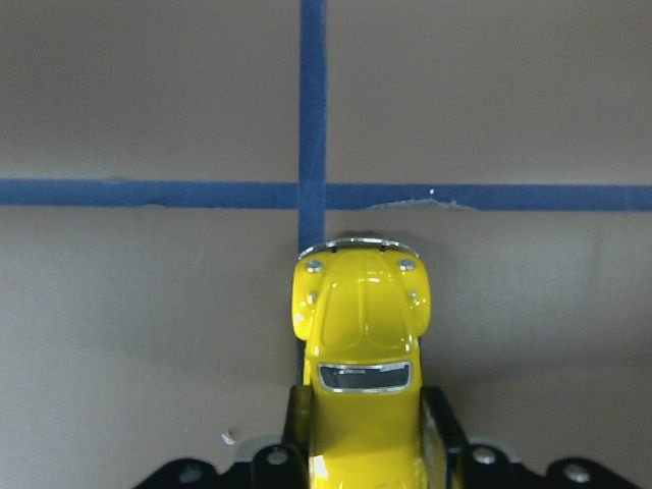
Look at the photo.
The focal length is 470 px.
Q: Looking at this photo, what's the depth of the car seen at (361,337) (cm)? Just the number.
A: 14.7
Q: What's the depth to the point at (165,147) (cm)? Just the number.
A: 17.6
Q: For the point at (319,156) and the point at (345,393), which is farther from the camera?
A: point at (319,156)
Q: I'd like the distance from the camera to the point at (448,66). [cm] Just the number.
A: 17.3
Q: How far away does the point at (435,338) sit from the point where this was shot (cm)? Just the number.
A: 18.2
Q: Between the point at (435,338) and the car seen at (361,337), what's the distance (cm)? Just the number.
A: 4.7
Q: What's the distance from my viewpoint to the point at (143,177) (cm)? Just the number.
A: 17.7
